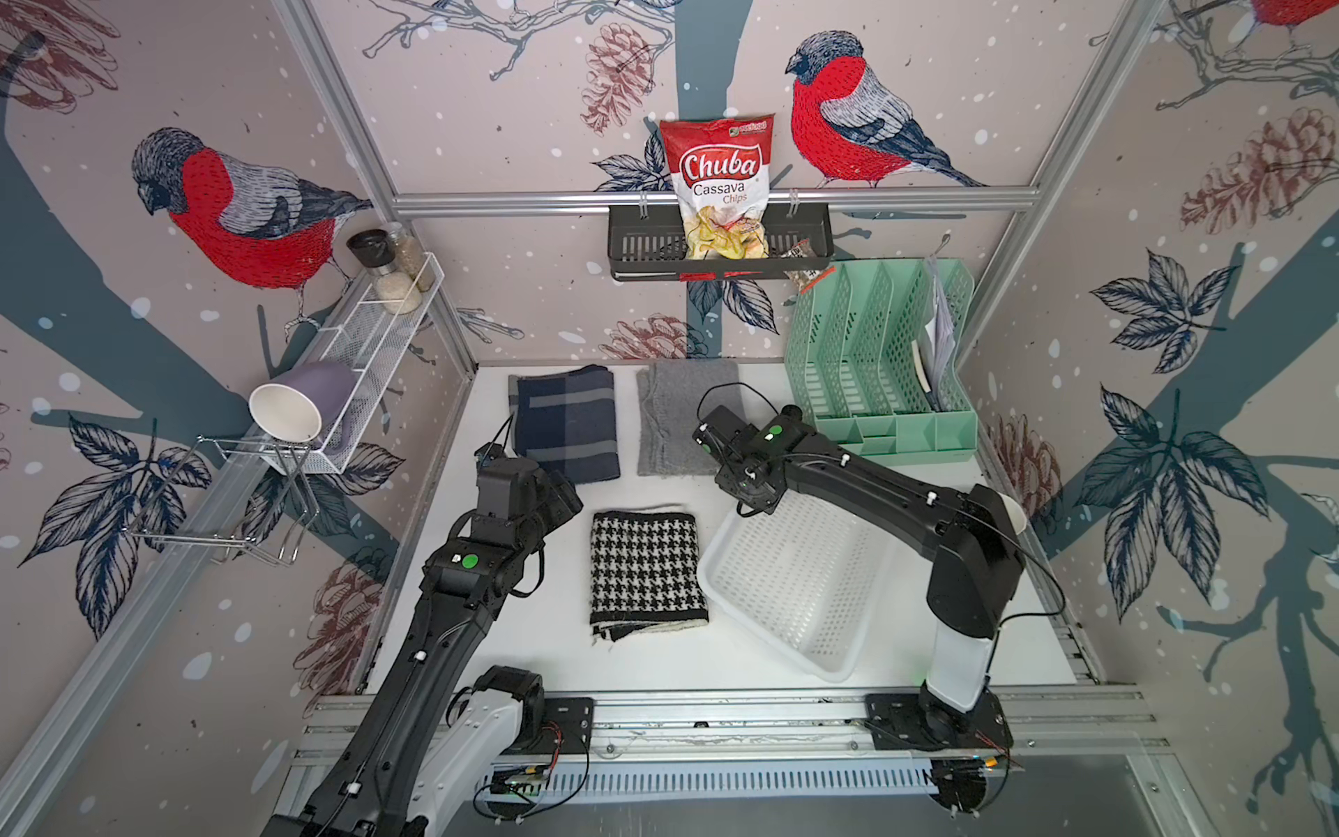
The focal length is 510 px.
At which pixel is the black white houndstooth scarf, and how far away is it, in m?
(646, 559), 0.873 m
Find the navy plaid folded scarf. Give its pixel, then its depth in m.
(566, 421), 1.098 m
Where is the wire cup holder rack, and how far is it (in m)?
(237, 495), 0.605 m
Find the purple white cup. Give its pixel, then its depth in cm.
(297, 406), 61.9 cm
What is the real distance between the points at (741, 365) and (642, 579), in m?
0.577
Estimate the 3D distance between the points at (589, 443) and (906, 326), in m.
0.733
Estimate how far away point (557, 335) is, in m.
1.233
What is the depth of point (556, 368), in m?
1.227
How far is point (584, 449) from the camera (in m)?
1.055
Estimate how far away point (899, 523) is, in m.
0.507
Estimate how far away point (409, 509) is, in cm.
103.8
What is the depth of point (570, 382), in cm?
118.5
